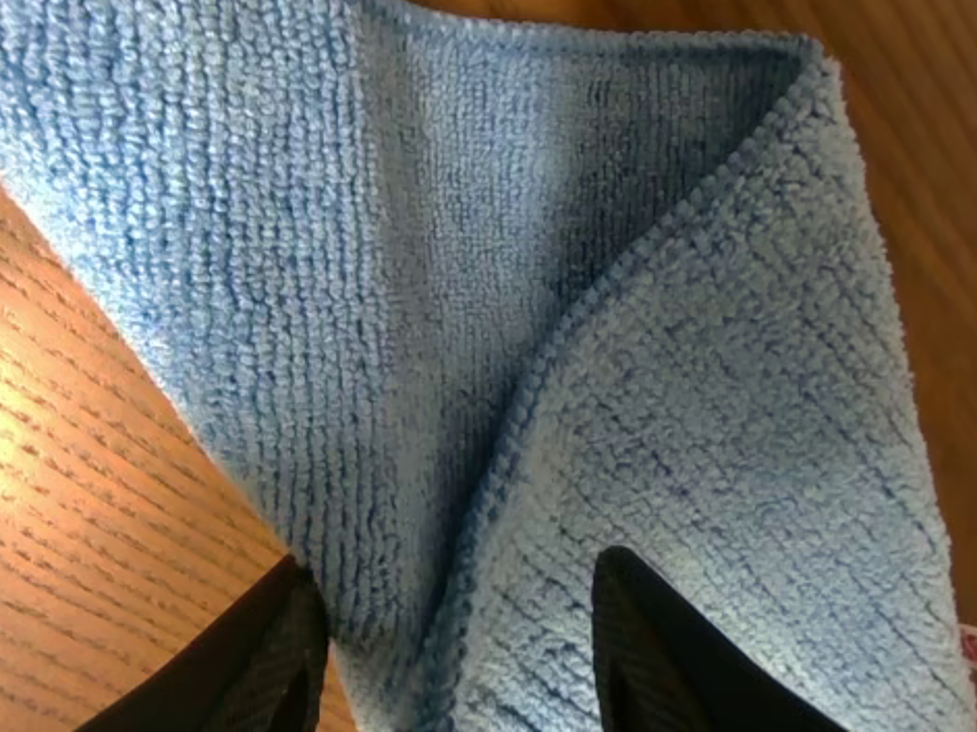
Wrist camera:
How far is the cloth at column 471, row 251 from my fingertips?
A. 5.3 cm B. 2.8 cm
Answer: A.
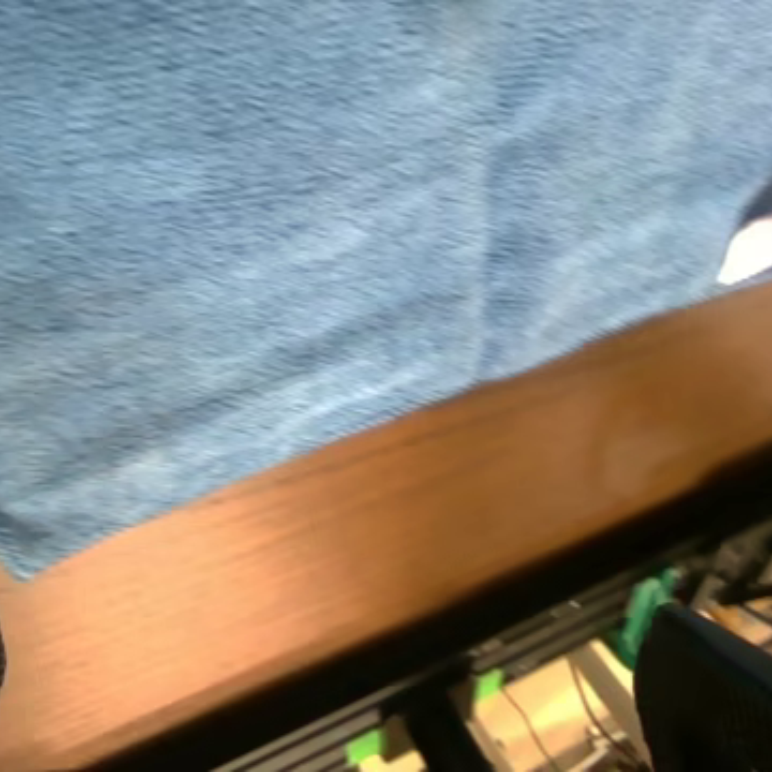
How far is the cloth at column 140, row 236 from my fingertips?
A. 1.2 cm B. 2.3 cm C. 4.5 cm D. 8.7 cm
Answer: D.
